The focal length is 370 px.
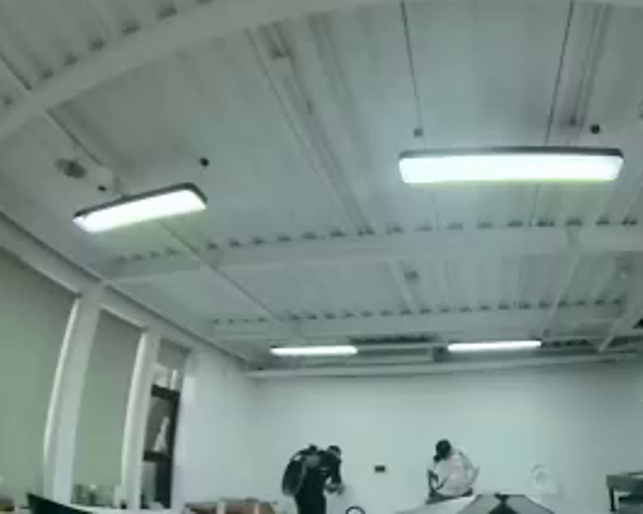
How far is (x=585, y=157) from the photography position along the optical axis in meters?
1.480

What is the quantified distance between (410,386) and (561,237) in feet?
11.667

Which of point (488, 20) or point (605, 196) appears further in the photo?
point (605, 196)

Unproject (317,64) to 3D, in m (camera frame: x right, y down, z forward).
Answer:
(-0.071, -0.945, 1.854)

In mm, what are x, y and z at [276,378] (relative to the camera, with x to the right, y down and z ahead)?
(-786, 1894, 6034)

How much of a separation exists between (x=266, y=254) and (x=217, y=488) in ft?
12.519

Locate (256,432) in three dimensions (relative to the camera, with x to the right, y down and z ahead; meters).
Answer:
(-1.159, 2.671, 5.792)

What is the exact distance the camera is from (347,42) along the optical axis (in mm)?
1716

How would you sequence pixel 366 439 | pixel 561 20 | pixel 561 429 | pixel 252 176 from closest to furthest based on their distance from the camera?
pixel 561 20 < pixel 252 176 < pixel 561 429 < pixel 366 439

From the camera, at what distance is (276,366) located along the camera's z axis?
6045 mm

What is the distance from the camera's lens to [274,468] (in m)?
5.446

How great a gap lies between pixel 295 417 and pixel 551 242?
4686 mm

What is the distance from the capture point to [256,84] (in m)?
2.019

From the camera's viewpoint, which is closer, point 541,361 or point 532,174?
point 532,174

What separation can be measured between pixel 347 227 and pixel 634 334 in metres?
4.408

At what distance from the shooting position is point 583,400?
160.22 inches

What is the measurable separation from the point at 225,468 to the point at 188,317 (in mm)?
2277

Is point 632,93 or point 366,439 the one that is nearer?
point 632,93

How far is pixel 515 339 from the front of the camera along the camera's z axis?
4.173m

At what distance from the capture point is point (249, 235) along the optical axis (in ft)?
11.019

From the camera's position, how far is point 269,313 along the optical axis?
15.193ft

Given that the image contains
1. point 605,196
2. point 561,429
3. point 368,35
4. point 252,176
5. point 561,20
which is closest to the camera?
point 561,20

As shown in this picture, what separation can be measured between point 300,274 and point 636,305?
3.539 meters
